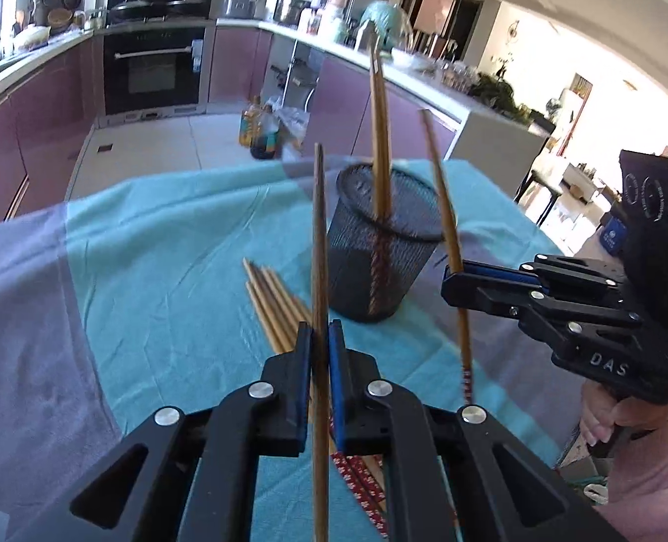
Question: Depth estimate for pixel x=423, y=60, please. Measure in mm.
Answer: roughly 874 mm

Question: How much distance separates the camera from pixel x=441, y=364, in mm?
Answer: roughly 218 mm

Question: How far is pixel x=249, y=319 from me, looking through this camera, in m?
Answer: roughly 0.202 m

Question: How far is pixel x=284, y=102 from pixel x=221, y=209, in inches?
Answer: roughly 63.4 in

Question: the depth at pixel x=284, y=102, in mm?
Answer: roughly 1566 mm

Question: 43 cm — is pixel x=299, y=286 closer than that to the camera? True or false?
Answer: true

